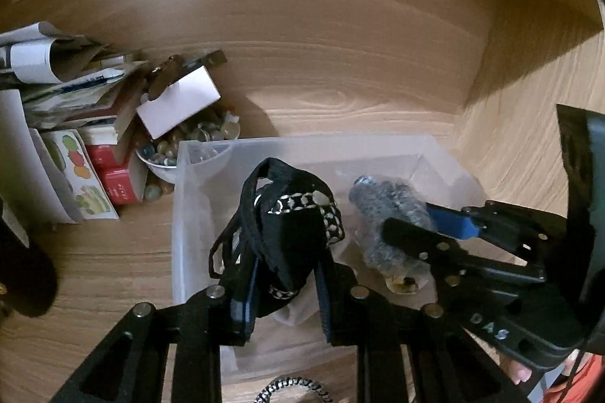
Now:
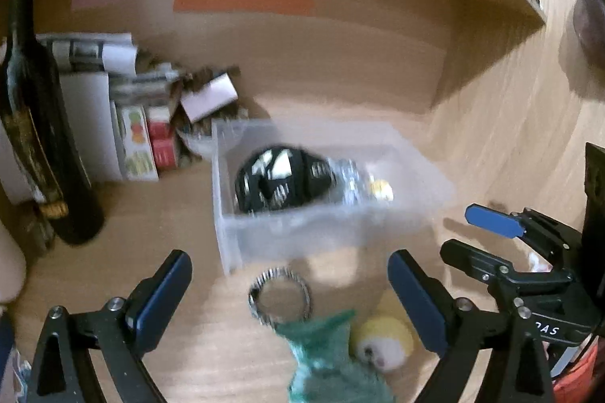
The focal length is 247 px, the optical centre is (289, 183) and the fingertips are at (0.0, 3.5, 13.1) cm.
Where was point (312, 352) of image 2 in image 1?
out of view
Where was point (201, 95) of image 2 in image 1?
[166, 101]
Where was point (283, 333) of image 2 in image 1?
out of view
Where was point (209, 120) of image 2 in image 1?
[180, 135]
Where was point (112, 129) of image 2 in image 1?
[41, 163]
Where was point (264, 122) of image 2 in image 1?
[258, 138]
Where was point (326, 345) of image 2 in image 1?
out of view
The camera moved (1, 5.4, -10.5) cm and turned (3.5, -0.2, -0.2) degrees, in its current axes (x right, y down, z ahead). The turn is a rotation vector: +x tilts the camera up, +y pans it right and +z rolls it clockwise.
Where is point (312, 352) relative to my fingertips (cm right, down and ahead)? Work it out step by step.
Same point in image 1: out of view, so can't triangulate
Depth by eye ≈ 14.3 cm
Right of the camera ≈ 1.6 cm
Down from the camera ≈ 11.9 cm
Offset = (right, down, depth) − fingertips = (1.6, 11.9, 14.3) − (0.0, 3.5, 13.1) = (1.6, 8.4, 1.2) cm
Would the fingertips close on that exact spot? no
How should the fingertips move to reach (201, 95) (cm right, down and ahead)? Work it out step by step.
Same point in image 1: (166, 101)
Lens distortion: too large to triangulate
Depth by eye ≈ 29.3 cm
Right of the camera ≈ -11.5 cm
Down from the camera ≈ -11.4 cm
Offset = (right, down, depth) − fingertips = (-11.5, -11.4, 29.3) − (0.0, 3.5, 13.1) = (-11.5, -14.9, 16.2) cm
Would the fingertips close on that exact spot? no
